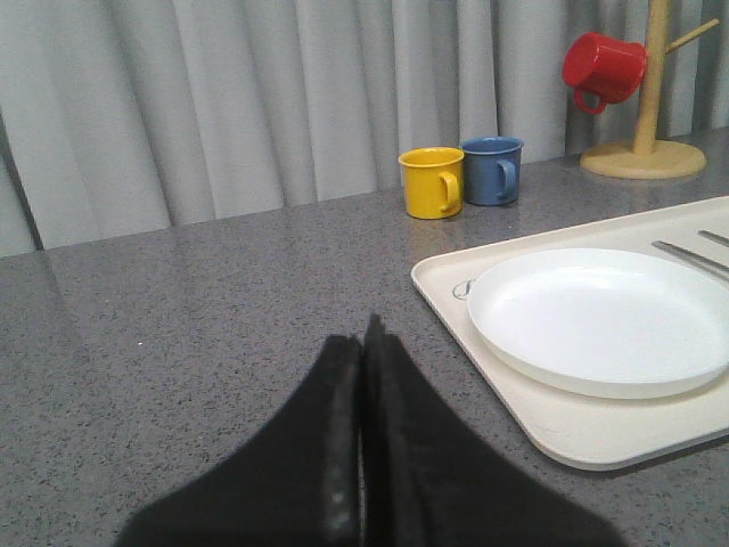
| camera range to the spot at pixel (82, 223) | 69.7 cm |
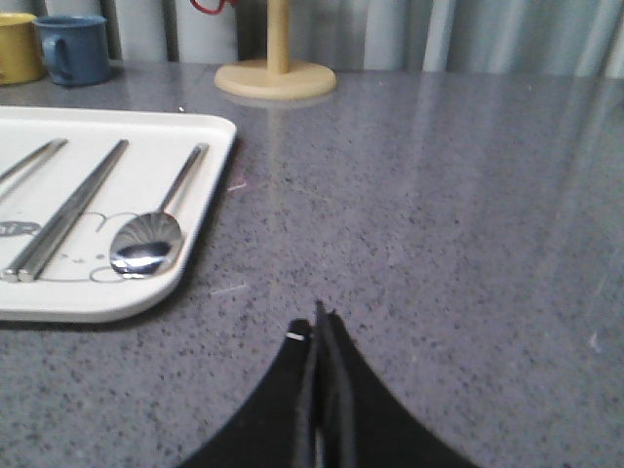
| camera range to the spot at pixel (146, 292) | 22.1 cm |
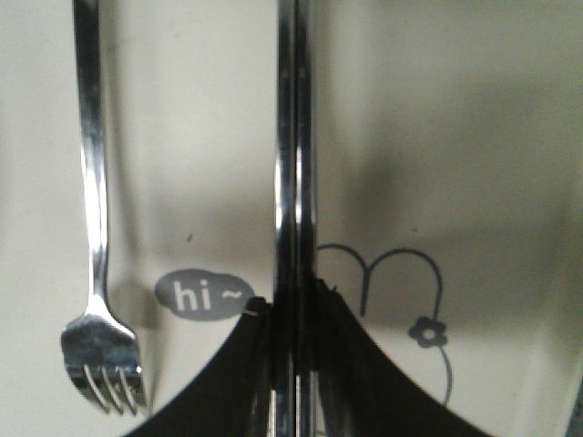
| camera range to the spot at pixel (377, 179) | 12.9 cm |
